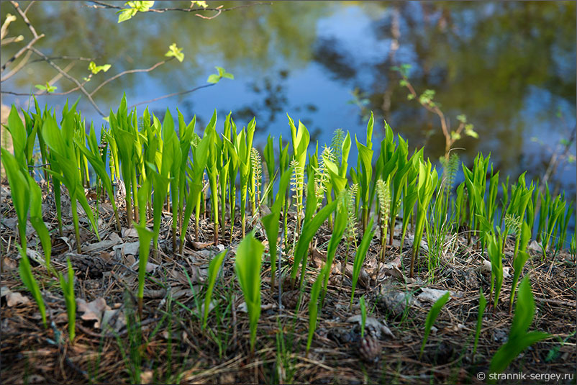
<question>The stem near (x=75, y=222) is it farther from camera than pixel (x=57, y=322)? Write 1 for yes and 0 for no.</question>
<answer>1</answer>
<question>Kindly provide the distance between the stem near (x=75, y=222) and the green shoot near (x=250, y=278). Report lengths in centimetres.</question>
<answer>31.5 centimetres</answer>
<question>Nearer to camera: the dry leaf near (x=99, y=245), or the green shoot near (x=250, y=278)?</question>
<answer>The green shoot</answer>
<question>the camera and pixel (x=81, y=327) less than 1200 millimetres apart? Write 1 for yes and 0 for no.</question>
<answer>1</answer>
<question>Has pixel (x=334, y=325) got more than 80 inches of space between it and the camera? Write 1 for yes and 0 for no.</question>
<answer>0</answer>
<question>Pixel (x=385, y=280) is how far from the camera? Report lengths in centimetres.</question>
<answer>93.2 centimetres</answer>
